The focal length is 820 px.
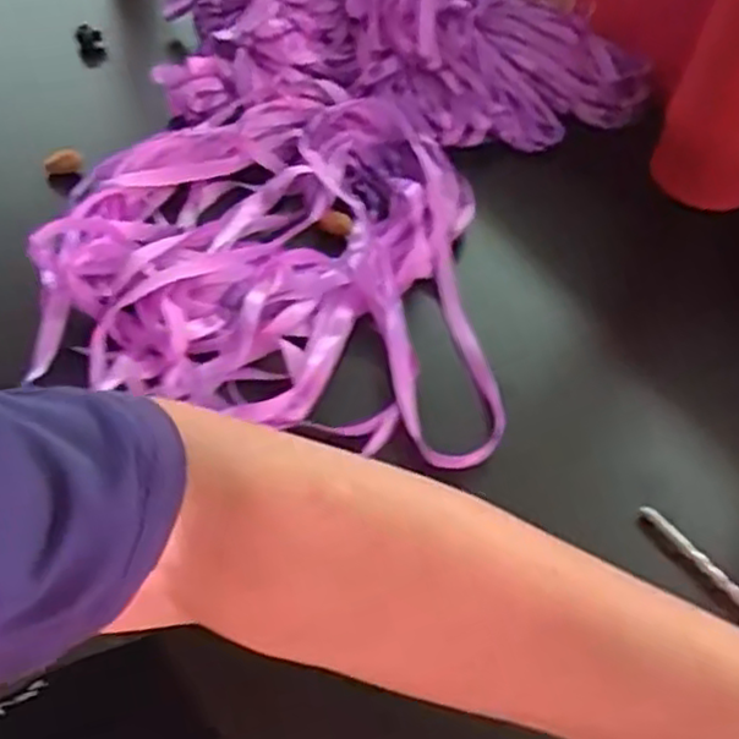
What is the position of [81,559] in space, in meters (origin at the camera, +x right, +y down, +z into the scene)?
(-0.081, 0.054, 0.230)

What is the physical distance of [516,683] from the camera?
24.4 cm

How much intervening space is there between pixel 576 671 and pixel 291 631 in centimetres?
9.2

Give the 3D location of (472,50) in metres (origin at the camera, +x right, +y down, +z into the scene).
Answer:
(0.075, -0.226, 0.616)

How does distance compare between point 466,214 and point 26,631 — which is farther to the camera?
point 466,214

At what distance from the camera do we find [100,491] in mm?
237

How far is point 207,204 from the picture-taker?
53.4cm

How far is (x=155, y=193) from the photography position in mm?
523

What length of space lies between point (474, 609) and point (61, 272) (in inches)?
12.73

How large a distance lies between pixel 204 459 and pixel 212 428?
1.2 centimetres

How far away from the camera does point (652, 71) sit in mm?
619

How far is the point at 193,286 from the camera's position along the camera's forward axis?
457mm

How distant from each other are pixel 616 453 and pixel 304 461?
24.7 cm

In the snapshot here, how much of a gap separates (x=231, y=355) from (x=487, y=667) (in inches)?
9.74

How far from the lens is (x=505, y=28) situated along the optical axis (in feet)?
2.06

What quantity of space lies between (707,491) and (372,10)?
15.57 inches

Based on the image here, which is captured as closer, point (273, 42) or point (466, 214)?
point (466, 214)

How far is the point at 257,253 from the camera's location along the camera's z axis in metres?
0.48

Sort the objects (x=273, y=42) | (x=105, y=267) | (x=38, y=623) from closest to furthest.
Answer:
(x=38, y=623) → (x=105, y=267) → (x=273, y=42)

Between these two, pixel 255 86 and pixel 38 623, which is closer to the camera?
pixel 38 623

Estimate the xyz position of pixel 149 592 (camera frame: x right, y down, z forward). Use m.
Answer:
(-0.071, 0.073, 0.262)

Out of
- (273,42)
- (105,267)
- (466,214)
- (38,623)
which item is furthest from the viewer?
(273,42)

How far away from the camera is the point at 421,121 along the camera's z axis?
56.6 cm
